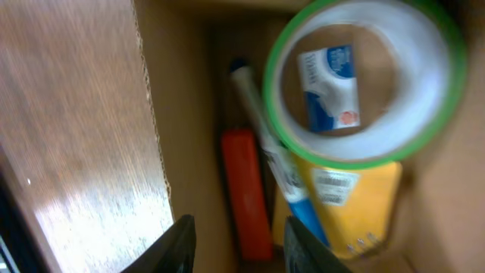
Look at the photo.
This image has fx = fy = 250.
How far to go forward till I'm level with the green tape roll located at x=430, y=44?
The green tape roll located at x=430, y=44 is 0.052 m ahead.
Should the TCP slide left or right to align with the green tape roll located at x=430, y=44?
For the green tape roll located at x=430, y=44, it's right.
